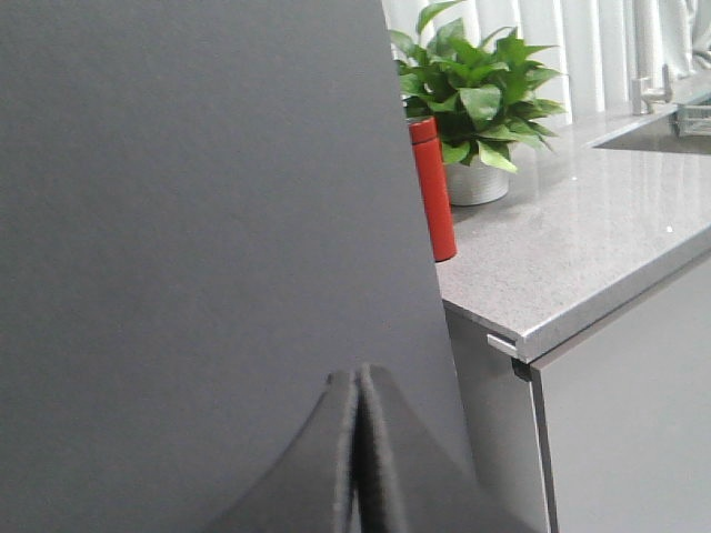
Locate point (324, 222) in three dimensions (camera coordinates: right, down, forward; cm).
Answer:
(-2.5, -2.9, 51.4)

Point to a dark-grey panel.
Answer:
(200, 200)

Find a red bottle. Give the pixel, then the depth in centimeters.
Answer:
(432,188), 90.6 centimeters

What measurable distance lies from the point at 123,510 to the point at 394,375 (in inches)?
11.49

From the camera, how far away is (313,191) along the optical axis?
50.0 cm

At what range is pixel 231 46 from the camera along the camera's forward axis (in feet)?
1.406

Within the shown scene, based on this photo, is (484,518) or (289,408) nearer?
(484,518)

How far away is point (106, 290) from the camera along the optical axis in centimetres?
39.5

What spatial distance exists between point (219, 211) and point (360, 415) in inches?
14.63

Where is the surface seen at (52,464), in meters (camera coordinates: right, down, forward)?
(-0.214, 0.151, 0.394)

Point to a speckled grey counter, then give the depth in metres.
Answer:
[577, 254], 0.881 metres

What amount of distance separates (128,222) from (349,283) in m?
0.222

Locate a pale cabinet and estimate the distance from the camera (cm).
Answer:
(634, 422), 87.8 cm

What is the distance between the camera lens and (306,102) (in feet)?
1.569

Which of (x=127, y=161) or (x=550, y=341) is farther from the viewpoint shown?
(x=550, y=341)

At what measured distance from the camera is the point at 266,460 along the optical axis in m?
0.505

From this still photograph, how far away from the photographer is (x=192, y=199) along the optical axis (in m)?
0.429

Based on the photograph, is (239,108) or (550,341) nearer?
(239,108)

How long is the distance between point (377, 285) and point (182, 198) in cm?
22.5

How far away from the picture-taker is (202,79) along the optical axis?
1.378 ft

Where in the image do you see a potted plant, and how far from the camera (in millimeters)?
(479, 99), 1012 millimeters

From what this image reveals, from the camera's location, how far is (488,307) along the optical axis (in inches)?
30.83
